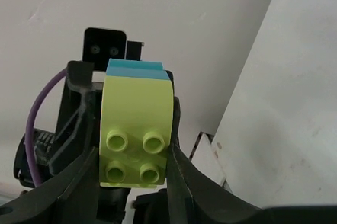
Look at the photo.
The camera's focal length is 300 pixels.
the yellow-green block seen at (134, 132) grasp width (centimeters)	3.1
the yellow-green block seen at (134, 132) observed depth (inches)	5.3
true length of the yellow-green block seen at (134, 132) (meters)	0.050
